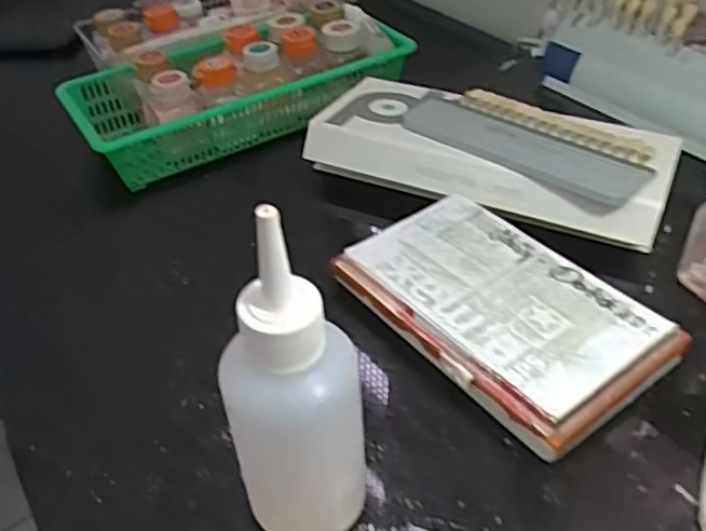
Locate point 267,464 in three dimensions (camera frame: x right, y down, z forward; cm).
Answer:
(-3.0, 7.0, 25.1)

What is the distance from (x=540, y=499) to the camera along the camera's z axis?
0.29 metres

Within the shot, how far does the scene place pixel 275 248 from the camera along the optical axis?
20.5 centimetres

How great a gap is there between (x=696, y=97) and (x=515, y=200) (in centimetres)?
16.2

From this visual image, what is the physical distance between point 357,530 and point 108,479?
110 millimetres

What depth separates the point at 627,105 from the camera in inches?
20.14

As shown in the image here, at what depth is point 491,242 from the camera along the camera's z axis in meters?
0.38

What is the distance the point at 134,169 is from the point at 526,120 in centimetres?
31.6

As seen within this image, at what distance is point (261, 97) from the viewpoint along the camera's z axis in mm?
612

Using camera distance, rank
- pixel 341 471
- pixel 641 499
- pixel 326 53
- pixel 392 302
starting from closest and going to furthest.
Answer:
pixel 341 471
pixel 641 499
pixel 392 302
pixel 326 53

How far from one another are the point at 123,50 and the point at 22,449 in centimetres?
42.4

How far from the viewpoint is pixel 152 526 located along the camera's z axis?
0.29 m

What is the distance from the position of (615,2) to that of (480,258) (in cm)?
25.5

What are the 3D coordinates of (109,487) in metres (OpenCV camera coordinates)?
(-0.103, 0.094, 0.301)

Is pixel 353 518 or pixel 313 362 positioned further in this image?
pixel 353 518

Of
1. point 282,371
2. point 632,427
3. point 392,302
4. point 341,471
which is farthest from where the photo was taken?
point 392,302

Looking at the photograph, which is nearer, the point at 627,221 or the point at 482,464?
the point at 482,464

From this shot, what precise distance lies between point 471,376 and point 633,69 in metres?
0.30

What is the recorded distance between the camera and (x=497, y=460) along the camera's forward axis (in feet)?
1.00

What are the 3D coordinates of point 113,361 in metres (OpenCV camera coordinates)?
(-0.122, 0.049, 0.363)

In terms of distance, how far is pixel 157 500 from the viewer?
29.8 centimetres

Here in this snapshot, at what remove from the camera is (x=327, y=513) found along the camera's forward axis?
10.32 inches

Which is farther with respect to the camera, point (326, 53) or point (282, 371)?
point (326, 53)
